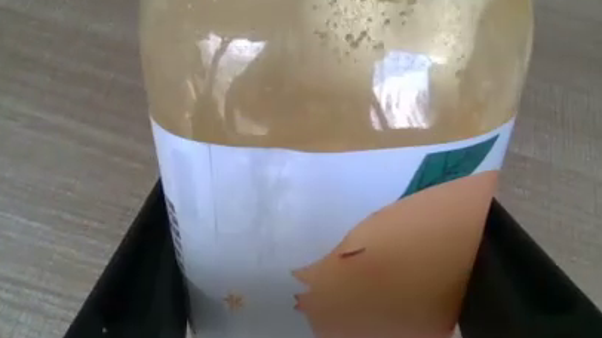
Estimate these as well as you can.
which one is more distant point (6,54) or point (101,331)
point (6,54)
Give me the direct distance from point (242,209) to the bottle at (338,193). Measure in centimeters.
approximately 1.5 cm
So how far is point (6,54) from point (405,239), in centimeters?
approximately 19.7 cm
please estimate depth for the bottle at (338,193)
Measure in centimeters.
approximately 7.0 cm
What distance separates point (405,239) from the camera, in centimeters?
approximately 7.6 cm
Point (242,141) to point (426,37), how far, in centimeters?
approximately 2.8 cm
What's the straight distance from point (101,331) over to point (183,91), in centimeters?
approximately 3.9 cm
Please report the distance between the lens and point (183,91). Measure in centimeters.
approximately 6.9 cm
